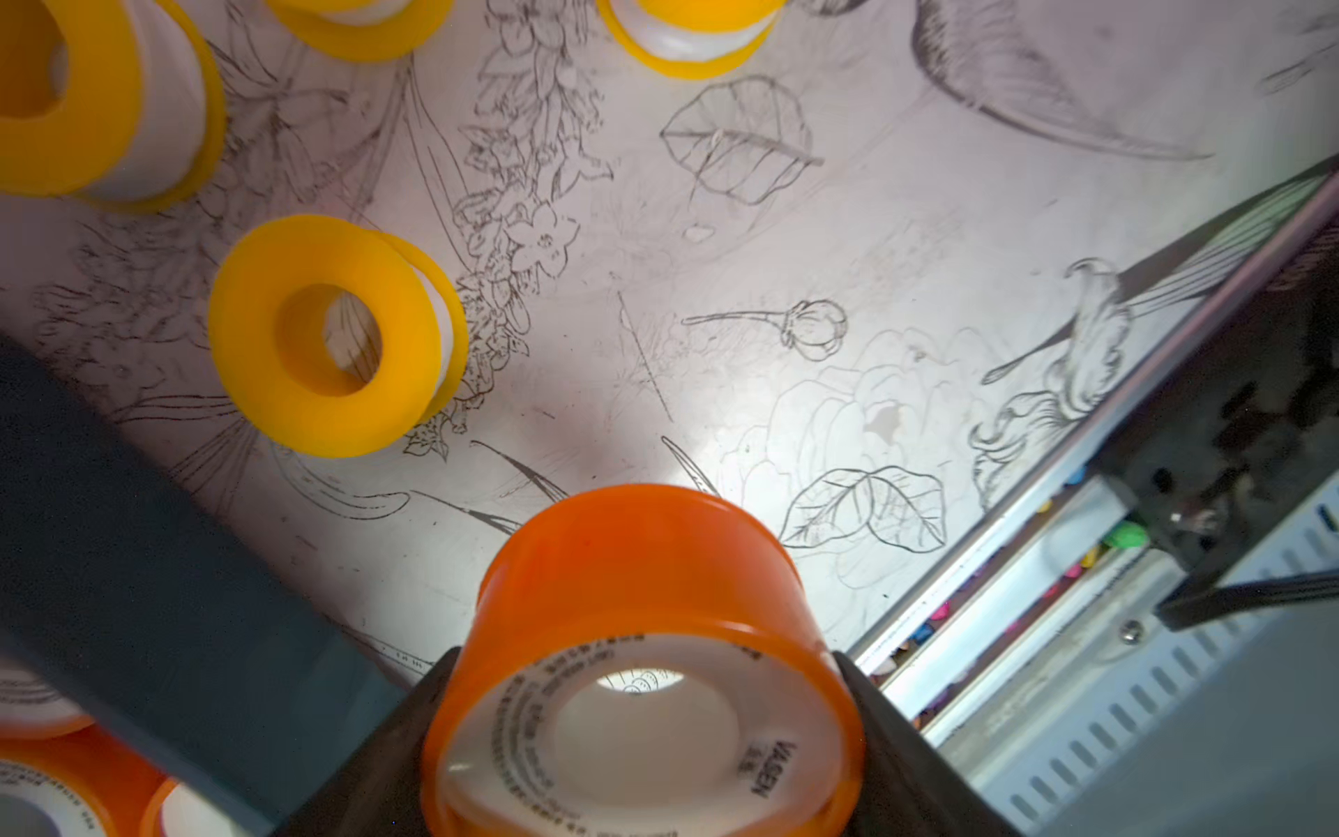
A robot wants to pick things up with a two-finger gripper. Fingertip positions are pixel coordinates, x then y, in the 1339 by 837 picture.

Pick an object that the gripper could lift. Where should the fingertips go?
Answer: [[328, 183], [395, 474]]

